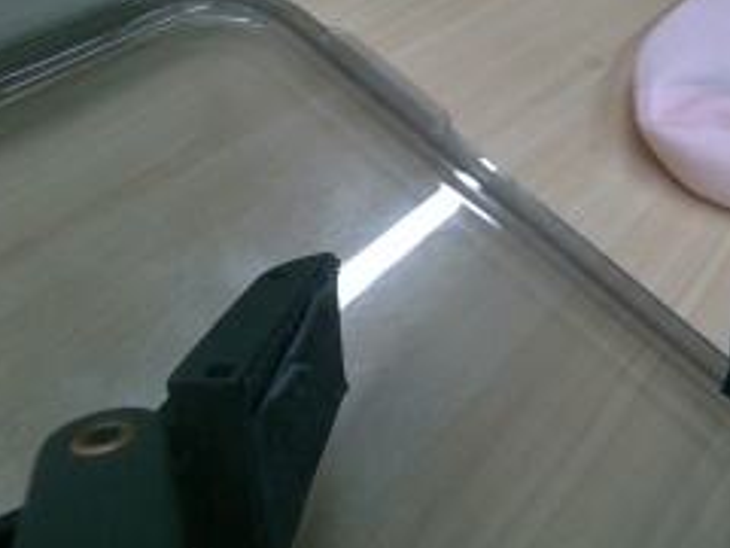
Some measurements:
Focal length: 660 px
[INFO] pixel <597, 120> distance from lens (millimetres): 183
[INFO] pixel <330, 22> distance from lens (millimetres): 187
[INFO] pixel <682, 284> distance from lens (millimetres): 158
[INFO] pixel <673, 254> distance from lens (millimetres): 163
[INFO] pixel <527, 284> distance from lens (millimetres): 152
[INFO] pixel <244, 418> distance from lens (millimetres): 65
